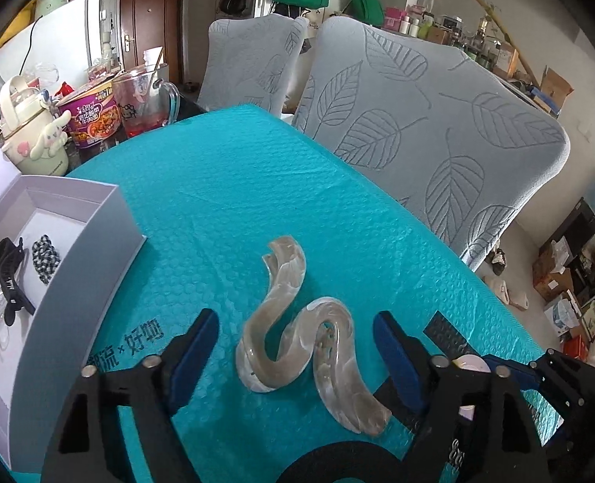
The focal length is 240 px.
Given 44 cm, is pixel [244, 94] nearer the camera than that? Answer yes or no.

no

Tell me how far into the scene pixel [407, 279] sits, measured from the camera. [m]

about 0.171 m

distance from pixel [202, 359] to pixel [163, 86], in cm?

about 30.9 cm

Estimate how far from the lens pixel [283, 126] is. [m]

about 0.274 m

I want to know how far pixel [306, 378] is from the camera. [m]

about 0.123 m

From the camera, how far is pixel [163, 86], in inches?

about 8.8 in

